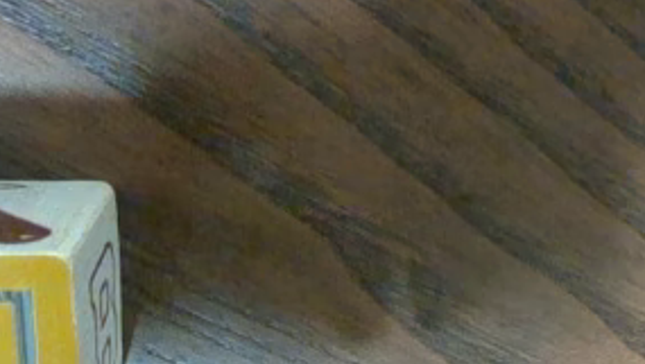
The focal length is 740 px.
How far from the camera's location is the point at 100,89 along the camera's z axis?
9.6cm

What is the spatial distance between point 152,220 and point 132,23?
0.085ft

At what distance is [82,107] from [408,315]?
5.4 cm

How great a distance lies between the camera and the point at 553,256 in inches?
4.33

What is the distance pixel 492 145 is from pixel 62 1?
0.198ft

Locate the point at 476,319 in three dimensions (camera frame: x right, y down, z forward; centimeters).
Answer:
(2.4, 2.1, 11.1)

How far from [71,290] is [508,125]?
0.06 metres

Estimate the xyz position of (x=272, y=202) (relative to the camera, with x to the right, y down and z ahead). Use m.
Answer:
(-0.007, 0.003, 0.103)

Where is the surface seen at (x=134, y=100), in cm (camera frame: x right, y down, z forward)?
(-2.4, -1.1, 9.7)

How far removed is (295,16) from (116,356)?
0.163 ft

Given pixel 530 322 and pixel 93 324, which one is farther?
pixel 530 322

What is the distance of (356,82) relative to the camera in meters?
0.10

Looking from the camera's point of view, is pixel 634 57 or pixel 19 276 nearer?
pixel 19 276

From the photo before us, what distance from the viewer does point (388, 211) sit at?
10.5 centimetres

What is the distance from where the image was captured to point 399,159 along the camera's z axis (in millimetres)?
103

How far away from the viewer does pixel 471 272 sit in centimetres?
10.9

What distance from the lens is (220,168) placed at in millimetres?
101

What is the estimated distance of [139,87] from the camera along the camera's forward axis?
0.10m

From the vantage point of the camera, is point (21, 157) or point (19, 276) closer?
point (19, 276)

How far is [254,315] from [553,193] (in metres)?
0.05

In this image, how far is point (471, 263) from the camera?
10.9 cm
